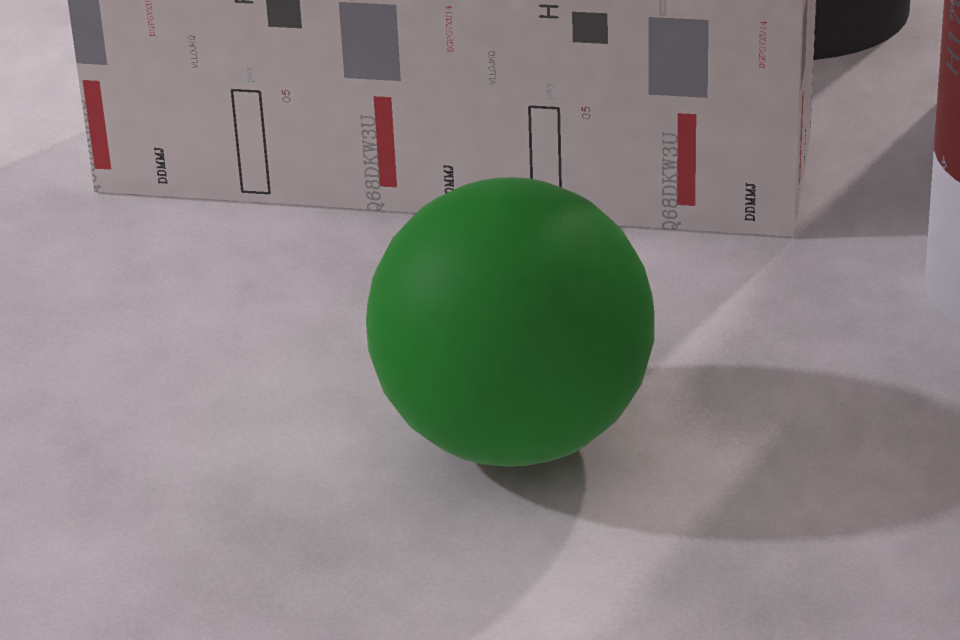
the ball near <510, 322> depth - 0.539 meters
pixel <526, 165> depth estimate - 0.667 meters
pixel <245, 46> z distance from camera - 0.664 meters
pixel <948, 159> observed depth - 0.608 meters
the ball near <510, 322> / pixel <530, 316> distance - 0.005 meters
pixel <530, 316> depth - 0.539 meters
